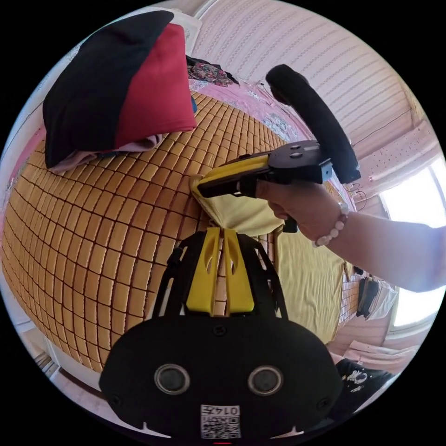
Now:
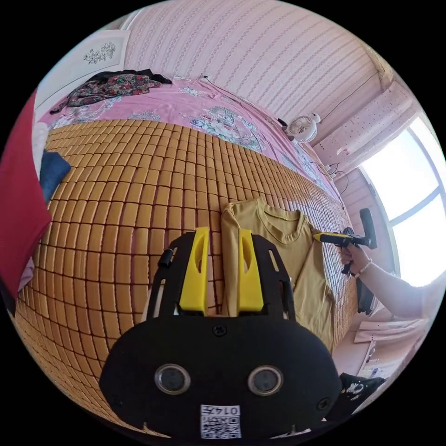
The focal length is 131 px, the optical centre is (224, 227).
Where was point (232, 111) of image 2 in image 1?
[284, 120]
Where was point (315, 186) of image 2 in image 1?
[337, 193]
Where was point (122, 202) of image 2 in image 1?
[236, 145]
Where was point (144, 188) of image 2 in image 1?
[247, 144]
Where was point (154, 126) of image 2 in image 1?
[242, 114]
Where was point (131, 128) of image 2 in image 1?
[228, 109]
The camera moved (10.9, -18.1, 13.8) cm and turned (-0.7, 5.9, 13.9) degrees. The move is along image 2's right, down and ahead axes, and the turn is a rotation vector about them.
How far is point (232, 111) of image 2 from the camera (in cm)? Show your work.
Match in image 1: (284, 120)
Lens distortion: too large to triangulate
Depth by eye ≈ 54.6 cm
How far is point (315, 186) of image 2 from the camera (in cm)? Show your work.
Match in image 1: (337, 193)
Lens distortion: too large to triangulate
Depth by eye ≈ 61.6 cm
